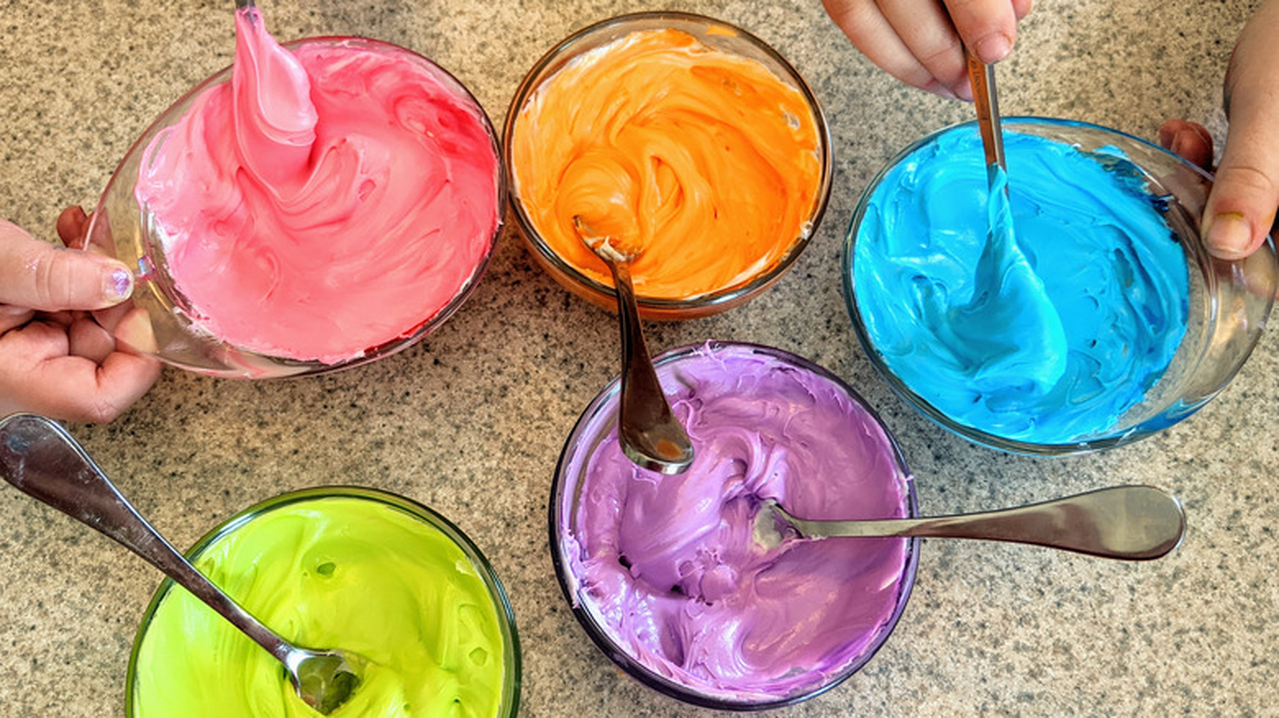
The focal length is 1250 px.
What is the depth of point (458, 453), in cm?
45.7
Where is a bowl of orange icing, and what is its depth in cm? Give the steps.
Location: (666, 163)
Edges: (509, 120), (827, 199)
Size in pixels = √((827 − 509)² + (199 − 120)²) = 328 px
Real size ≈ 12.0 cm
Distance = focal length × real size ÷ size in pixels = 1250 × 12.0 ÷ 328 = 45.7 cm
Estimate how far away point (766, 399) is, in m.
0.446
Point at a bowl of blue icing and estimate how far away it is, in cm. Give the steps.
Location: (1050, 286)
Edges: (846, 253), (1263, 325)
Size in pixels = √((1263 − 846)² + (325 − 253)²) = 423 px
Real size ≈ 15.4 cm
Distance = focal length × real size ÷ size in pixels = 1250 × 15.4 ÷ 423 = 45.5 cm
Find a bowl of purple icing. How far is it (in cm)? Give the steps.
Location: (707, 545)
Edges: (625, 669), (851, 390)
Size in pixels = √((851 − 625)² + (669 − 390)²) = 359 px
Real size ≈ 12.4 cm
Distance = focal length × real size ÷ size in pixels = 1250 × 12.4 ÷ 359 = 43.2 cm
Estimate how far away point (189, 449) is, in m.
0.456
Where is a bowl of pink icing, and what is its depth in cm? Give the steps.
Location: (304, 209)
Edges: (136, 277), (494, 133)
Size in pixels = √((494 − 136)² + (277 − 133)²) = 386 px
Real size ≈ 13.8 cm
Distance = focal length × real size ÷ size in pixels = 1250 × 13.8 ÷ 386 = 44.7 cm
